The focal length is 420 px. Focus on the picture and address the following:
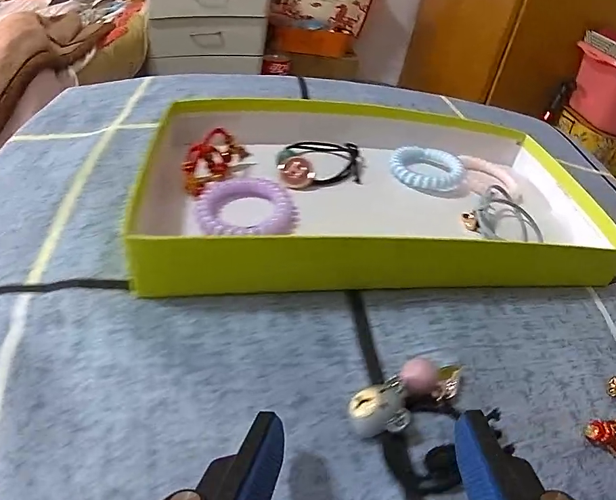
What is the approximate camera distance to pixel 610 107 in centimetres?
82.9

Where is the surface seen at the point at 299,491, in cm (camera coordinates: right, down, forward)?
(-0.5, 7.7, 11.8)

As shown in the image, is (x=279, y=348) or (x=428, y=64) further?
(x=428, y=64)

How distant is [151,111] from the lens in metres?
0.319

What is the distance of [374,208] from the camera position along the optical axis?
237 millimetres

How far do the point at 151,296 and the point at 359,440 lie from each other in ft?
0.342

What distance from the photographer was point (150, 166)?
20.2 centimetres

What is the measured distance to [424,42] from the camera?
146.3 centimetres

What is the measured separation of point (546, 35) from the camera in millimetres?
880

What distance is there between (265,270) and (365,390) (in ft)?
0.208

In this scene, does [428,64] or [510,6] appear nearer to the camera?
[510,6]

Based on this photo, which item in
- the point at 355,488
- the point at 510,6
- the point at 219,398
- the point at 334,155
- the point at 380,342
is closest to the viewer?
the point at 355,488

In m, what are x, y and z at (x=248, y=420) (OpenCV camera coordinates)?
(-0.022, 0.058, 0.136)

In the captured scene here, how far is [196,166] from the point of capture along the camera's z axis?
23.3cm

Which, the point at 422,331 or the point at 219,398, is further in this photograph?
the point at 422,331

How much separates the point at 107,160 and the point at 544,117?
115.7 centimetres

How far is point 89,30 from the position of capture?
0.982 meters

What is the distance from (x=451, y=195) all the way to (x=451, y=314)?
10.8 centimetres

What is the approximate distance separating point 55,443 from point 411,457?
13.0 centimetres

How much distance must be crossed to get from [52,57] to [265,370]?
0.873 m

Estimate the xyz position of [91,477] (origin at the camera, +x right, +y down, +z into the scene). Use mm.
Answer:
(-77, 72, 112)

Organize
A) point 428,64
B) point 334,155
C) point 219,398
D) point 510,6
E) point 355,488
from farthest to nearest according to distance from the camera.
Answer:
point 428,64 → point 510,6 → point 334,155 → point 219,398 → point 355,488

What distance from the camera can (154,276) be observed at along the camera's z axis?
0.163m
